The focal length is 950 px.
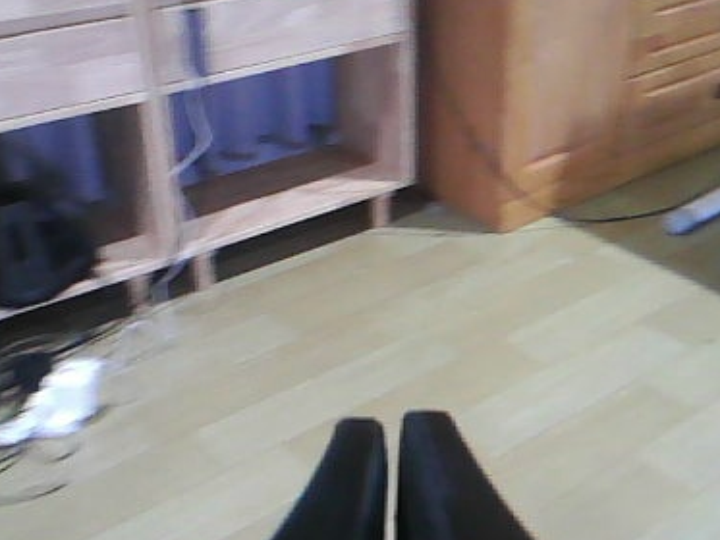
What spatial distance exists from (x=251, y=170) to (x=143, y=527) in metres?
0.961

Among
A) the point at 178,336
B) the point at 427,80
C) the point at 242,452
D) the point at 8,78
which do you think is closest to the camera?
the point at 242,452

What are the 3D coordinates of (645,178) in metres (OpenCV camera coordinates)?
(0.701, -0.225, 2.313)

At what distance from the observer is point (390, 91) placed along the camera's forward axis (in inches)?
77.48

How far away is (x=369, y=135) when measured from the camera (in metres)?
2.103

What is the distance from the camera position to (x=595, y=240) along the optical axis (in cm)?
204.0

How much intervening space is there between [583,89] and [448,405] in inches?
33.07

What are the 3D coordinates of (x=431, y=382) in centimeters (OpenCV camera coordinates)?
(12.0, 19.1, 160.5)

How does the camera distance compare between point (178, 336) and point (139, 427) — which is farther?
point (178, 336)

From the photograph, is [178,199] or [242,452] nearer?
[242,452]

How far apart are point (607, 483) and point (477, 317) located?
0.480 metres

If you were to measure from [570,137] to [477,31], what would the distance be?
0.352m

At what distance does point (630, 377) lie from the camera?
5.253ft

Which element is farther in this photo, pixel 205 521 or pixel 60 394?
pixel 60 394

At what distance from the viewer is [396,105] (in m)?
1.973

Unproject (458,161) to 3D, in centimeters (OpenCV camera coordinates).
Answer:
(21.9, -24.3, 210.7)

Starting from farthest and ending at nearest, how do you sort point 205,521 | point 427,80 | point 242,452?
point 427,80
point 242,452
point 205,521

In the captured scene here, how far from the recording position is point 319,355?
1705 mm

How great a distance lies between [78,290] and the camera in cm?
182.9

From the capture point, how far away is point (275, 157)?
2.181 meters

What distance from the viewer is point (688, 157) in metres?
2.407

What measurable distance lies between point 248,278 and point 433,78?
594mm

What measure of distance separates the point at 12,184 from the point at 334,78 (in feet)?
2.392
